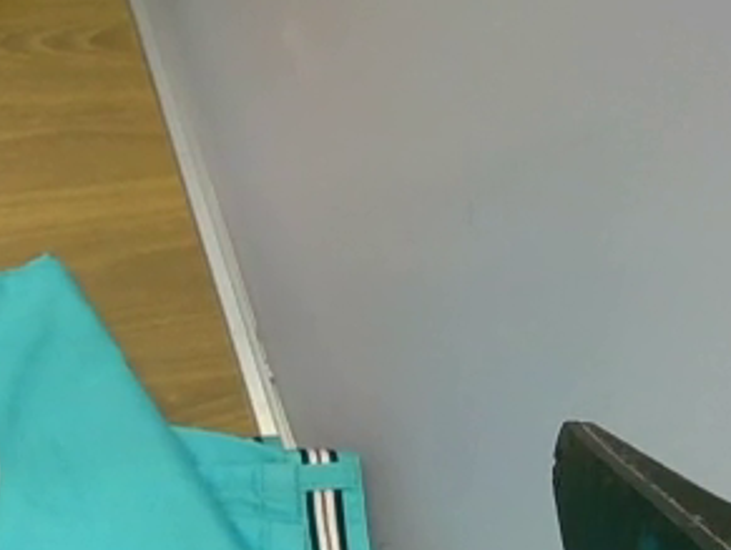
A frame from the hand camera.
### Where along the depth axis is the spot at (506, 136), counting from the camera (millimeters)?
398 millimeters.

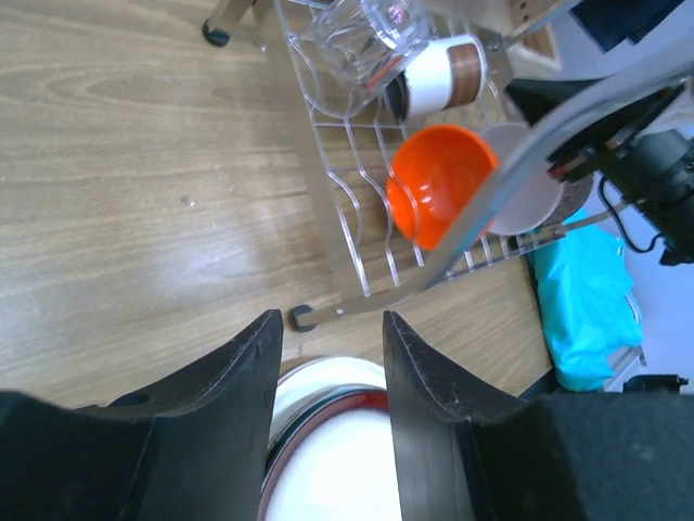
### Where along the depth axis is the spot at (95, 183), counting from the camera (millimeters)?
291 millimeters.

